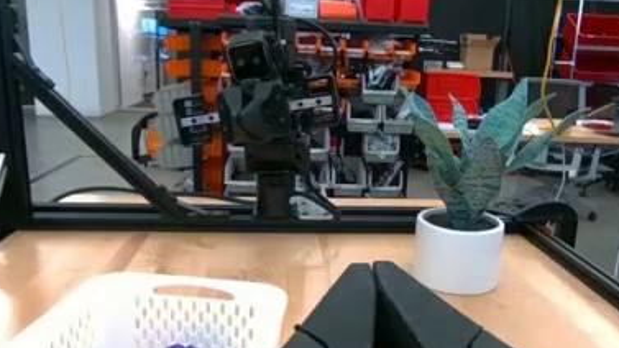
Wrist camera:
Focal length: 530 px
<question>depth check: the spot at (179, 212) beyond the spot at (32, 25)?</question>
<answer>no</answer>
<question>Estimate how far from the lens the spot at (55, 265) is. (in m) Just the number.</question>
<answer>0.62</answer>
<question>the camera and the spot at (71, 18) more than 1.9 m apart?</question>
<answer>yes</answer>
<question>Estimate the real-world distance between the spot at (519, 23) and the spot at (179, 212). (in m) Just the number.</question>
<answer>3.89</answer>
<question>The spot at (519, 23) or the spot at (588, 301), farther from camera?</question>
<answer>spot at (519, 23)</answer>
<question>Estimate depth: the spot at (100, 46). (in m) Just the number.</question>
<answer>4.88</answer>
